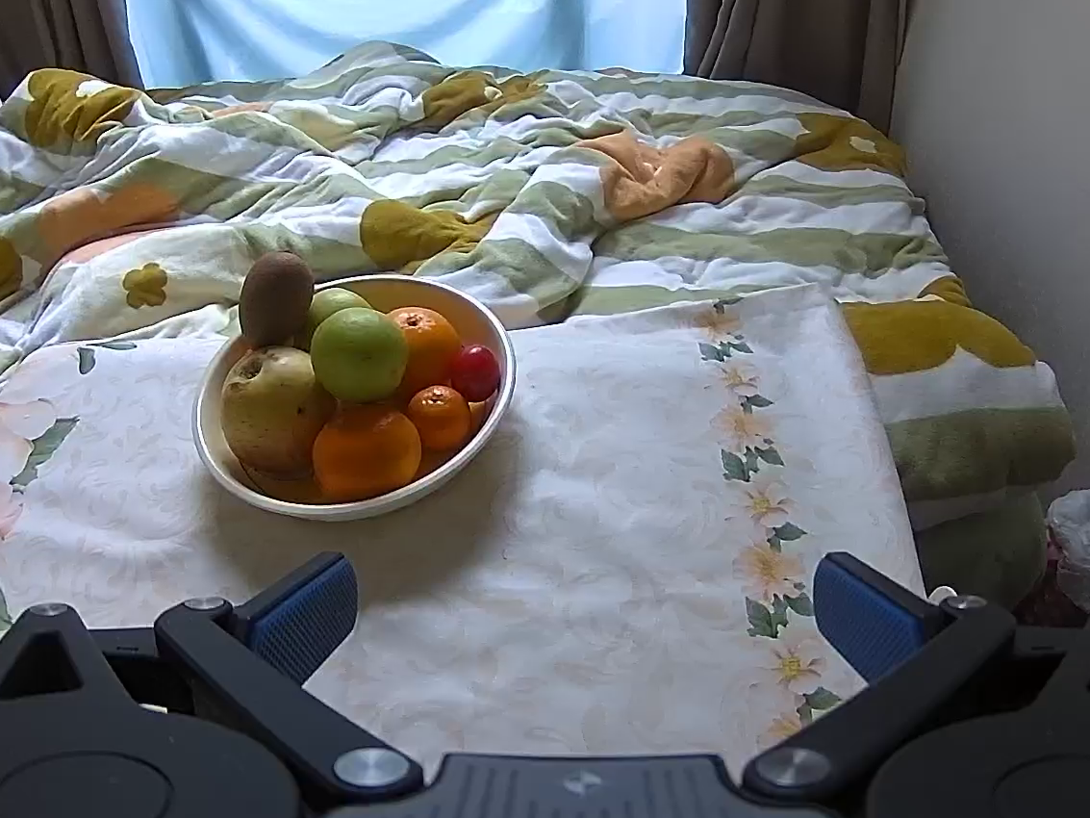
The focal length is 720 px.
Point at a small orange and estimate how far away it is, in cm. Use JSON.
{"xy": [368, 447], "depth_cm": 34.5}
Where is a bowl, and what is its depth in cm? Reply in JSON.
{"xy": [475, 325], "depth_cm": 44.1}
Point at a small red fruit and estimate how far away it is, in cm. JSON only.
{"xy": [475, 373], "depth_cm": 39.8}
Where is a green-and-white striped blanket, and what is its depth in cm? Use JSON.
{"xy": [107, 213], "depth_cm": 84.4}
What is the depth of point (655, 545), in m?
0.361
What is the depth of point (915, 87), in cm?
113.7
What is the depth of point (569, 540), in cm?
36.3
